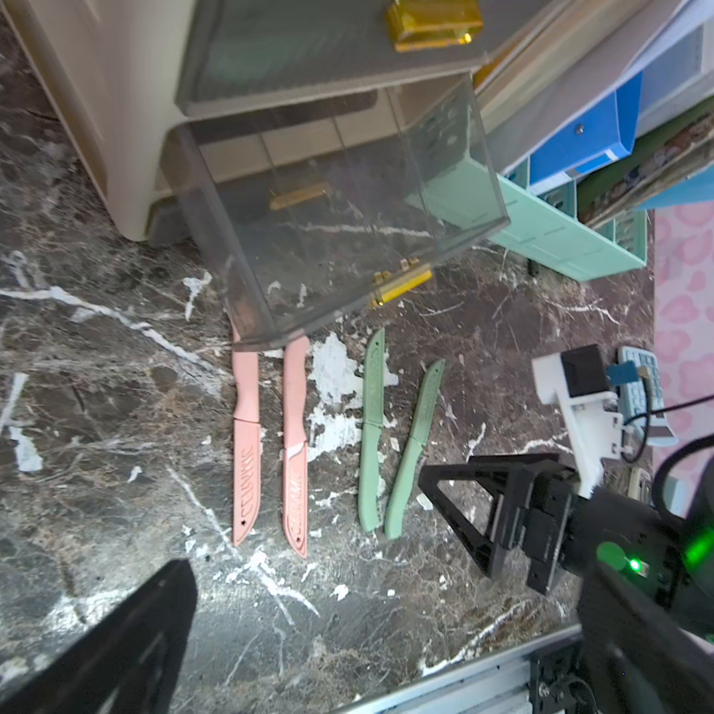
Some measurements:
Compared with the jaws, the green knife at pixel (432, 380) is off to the right.
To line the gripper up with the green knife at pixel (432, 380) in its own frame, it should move 4.8 centimetres right and 11.7 centimetres down.
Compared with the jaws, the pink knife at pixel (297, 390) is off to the left.
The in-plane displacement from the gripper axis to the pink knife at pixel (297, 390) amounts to 7.1 centimetres left and 8.3 centimetres down.
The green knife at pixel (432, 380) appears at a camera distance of 40.7 centimetres.
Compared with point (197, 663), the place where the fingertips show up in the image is higher.
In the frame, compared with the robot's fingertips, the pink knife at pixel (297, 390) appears higher.
